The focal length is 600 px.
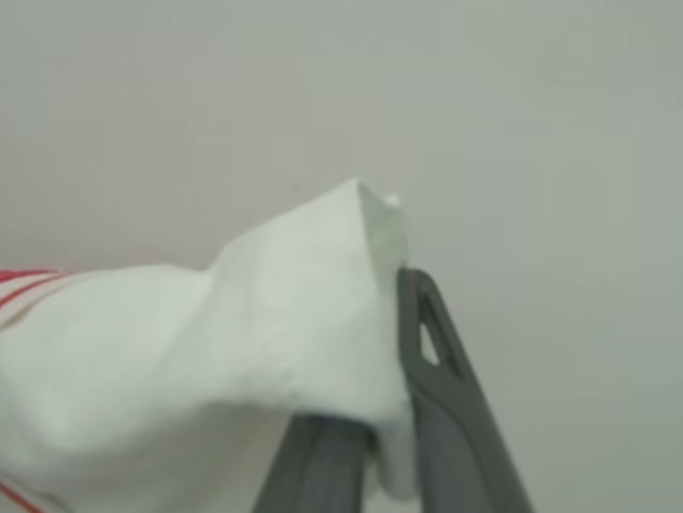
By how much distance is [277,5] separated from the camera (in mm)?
319

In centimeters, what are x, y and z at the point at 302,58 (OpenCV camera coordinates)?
(-2.1, -10.8, 32.6)

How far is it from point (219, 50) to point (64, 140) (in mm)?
113

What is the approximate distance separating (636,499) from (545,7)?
31.6cm

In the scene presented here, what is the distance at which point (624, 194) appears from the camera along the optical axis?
1.044 feet

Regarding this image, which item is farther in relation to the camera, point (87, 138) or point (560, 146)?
point (87, 138)

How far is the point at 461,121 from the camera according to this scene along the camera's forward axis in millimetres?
321

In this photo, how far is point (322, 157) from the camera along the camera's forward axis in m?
0.34

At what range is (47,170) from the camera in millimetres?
373

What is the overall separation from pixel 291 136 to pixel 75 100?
13.0cm

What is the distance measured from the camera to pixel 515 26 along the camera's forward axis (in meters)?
0.30

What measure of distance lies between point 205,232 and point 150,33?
0.382ft

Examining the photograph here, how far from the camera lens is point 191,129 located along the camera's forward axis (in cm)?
34.9

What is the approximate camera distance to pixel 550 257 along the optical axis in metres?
0.34

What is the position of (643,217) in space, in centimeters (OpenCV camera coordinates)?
(16.9, -2.2, 32.0)

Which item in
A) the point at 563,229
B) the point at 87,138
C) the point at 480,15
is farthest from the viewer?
the point at 87,138

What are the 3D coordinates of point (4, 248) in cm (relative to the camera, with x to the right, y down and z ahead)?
(-21.8, -0.6, 39.7)

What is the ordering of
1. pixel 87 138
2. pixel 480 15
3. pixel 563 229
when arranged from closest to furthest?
pixel 480 15 → pixel 563 229 → pixel 87 138

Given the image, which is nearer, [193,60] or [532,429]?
[193,60]

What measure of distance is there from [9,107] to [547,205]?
323 millimetres

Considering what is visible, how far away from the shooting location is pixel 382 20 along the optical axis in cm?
31.2

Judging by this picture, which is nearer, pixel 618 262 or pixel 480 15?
pixel 480 15

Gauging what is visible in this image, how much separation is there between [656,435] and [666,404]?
24mm
